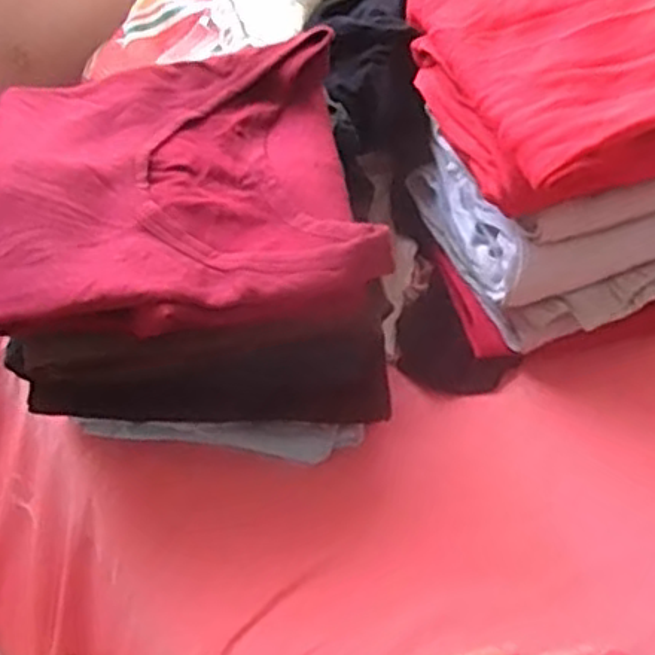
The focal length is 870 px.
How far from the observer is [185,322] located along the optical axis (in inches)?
19.79

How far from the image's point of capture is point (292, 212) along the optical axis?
1.781 ft

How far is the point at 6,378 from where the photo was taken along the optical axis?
663 millimetres

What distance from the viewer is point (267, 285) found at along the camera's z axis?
510 millimetres

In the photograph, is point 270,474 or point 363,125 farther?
point 363,125

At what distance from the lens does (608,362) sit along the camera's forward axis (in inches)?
27.08

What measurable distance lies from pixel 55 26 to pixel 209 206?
0.569m

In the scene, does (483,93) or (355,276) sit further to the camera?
(483,93)

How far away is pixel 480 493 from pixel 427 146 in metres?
0.280

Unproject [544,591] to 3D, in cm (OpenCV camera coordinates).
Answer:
(12.9, 15.8, 55.7)

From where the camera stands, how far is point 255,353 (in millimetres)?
540

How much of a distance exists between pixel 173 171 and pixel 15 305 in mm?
136

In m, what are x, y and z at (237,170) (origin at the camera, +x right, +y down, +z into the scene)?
(-0.059, -0.103, 0.560)

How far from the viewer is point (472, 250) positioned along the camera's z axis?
662mm

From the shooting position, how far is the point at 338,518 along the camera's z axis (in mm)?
574

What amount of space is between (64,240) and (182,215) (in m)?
0.074

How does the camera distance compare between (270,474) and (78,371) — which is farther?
(270,474)

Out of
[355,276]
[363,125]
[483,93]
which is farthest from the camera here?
[363,125]

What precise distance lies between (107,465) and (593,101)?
0.400 m

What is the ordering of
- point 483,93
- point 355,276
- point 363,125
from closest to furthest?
point 355,276
point 483,93
point 363,125

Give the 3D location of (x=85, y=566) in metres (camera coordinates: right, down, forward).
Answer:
(-0.171, 0.168, 0.614)

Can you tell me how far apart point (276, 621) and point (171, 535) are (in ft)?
0.305

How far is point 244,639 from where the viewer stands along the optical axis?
530 millimetres
